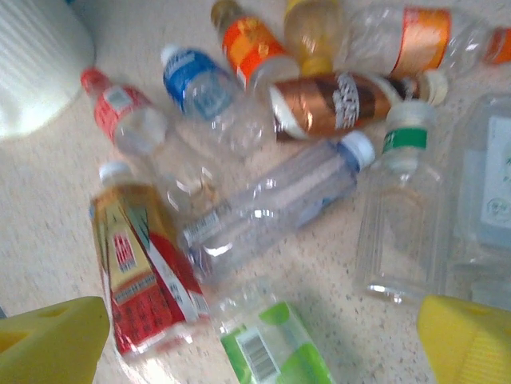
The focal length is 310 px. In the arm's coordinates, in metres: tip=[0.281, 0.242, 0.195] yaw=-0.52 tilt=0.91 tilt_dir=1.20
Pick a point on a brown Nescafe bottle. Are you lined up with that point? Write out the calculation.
Brown Nescafe bottle: at (330, 104)
Where the gripper would land if lowered straight down: (300, 327)
Error right in the image ≈ 0.039 m
Error up in the image ≈ 0.175 m
Image right, in the arm's axes = (cos(yaw), sin(yaw)) = (cos(-0.52), sin(-0.52)) = (0.868, -0.497)
Image up, in the arm's axes = (-sin(yaw), cos(yaw)) = (0.497, 0.868)
Move = error right × image right + error up × image up = 0.039 × (0.868, -0.497) + 0.175 × (0.497, 0.868) = (0.121, 0.133) m
New position = tip + move = (0.281, 0.242) + (0.121, 0.133) = (0.402, 0.375) m
Distance to move = √(0.121² + 0.133²) = 0.180 m
Lined up (within 0.02 m)? 0.180 ≥ 0.02, so no
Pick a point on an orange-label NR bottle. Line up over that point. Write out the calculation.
Orange-label NR bottle: at (249, 43)
Where the gripper would land if lowered straight down: (300, 327)
Error right in the image ≈ -0.030 m
Error up in the image ≈ 0.258 m
Image right, in the arm's axes = (cos(yaw), sin(yaw)) = (cos(-0.52), sin(-0.52)) = (0.868, -0.497)
Image up, in the arm's axes = (-sin(yaw), cos(yaw)) = (0.497, 0.868)
Move = error right × image right + error up × image up = -0.030 × (0.868, -0.497) + 0.258 × (0.497, 0.868) = (0.102, 0.239) m
New position = tip + move = (0.281, 0.242) + (0.102, 0.239) = (0.383, 0.481) m
Distance to move = √(0.102² + 0.239²) = 0.260 m
Lined up before the move (within 0.02 m)? 0.260 ≥ 0.02, so no
